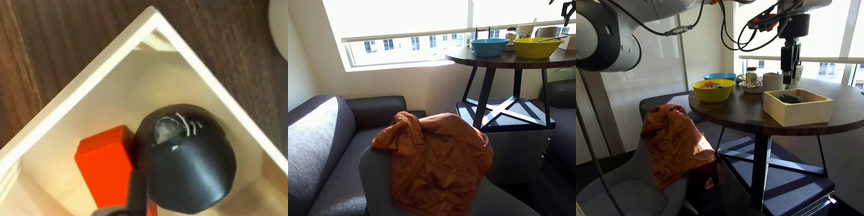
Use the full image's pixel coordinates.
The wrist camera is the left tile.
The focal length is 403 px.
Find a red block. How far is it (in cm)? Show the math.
Location: (105, 163)
Opposite edges: (78, 168), (132, 165)
Apparent size = √((132 − 78)² + (168 − 165)²) = 54 px
Physical size ≈ 3.1 cm
Depth = focal length × physical size ÷ apparent size = 403 × 3.1 ÷ 54 = 23.1 cm
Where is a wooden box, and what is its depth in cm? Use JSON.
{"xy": [64, 103], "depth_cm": 17.9}
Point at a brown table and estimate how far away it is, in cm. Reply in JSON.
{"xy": [61, 7], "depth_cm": 22.3}
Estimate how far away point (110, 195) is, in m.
0.234
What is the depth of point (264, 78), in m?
0.245
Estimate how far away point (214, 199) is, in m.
0.223
